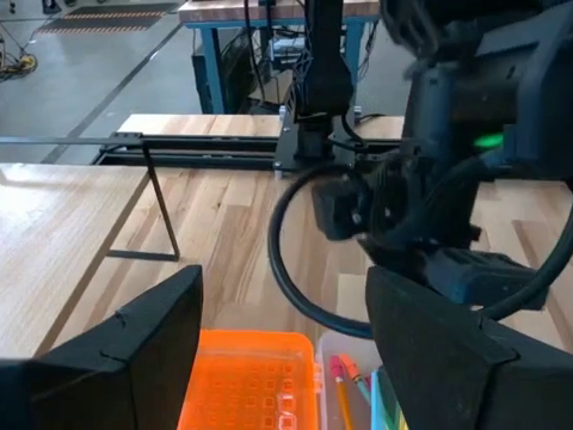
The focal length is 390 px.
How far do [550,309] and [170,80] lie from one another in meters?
3.057

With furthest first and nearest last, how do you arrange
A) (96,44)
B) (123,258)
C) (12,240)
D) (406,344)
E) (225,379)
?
(96,44)
(123,258)
(225,379)
(12,240)
(406,344)

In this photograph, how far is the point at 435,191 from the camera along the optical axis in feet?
0.758

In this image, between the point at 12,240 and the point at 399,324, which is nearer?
the point at 399,324

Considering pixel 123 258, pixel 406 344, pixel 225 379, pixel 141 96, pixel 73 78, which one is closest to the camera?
pixel 406 344

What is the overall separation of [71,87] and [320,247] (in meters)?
3.291

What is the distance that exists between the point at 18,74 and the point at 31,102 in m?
0.729

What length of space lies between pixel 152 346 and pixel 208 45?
1734 mm

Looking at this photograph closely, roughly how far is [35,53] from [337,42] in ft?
14.385

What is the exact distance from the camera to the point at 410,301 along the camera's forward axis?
8.4 cm

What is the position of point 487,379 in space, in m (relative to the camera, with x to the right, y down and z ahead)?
(0.031, 0.026, 0.063)

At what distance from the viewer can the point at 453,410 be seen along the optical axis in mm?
71

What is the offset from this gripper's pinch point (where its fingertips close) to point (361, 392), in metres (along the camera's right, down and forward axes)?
(0.066, 0.143, 0.249)

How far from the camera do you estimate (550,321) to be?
1.380ft

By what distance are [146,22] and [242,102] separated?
2.940 metres

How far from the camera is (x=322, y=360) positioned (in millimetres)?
367

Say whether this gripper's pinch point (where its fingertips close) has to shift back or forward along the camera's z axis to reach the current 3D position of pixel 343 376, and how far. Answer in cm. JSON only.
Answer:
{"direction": "forward", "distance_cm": 26.1}

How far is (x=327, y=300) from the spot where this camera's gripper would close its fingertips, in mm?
353

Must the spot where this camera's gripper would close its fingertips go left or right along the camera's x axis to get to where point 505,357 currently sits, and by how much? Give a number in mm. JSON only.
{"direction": "right", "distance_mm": 32}

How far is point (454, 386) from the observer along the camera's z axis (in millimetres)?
70

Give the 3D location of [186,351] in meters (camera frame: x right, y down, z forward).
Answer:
(-0.023, 0.031, 0.086)

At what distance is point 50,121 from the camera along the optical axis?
263.1 centimetres

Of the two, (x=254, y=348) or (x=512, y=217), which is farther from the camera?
(x=512, y=217)

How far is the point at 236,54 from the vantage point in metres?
1.906

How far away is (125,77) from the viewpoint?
311.8 cm

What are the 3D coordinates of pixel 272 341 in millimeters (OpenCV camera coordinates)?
(-15, 127, 389)
